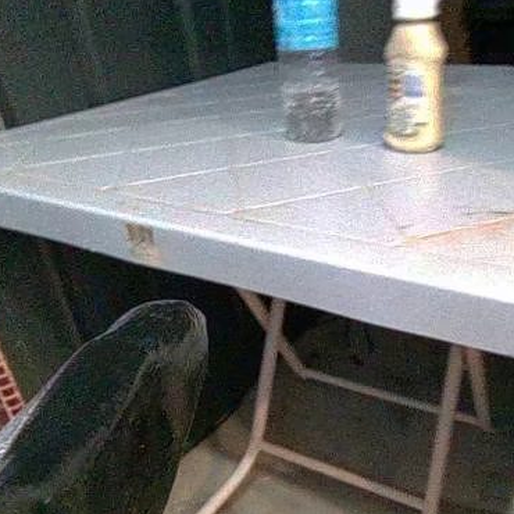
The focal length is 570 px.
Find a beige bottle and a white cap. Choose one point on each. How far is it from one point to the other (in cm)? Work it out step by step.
Beige bottle: pixel (417, 46), depth ≈ 47.8 cm
White cap: pixel (411, 6), depth ≈ 46.7 cm
Difference across the image ≈ 3.0 cm
Depth difference = 47.8 - 46.7 = 1.1 cm
Straight-line distance = √(difference across the image² + depth difference²) = √(3.0² + 1.1²) = 3.2 cm
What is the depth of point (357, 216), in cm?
38.6
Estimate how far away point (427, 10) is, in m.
0.467
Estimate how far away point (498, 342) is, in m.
0.303
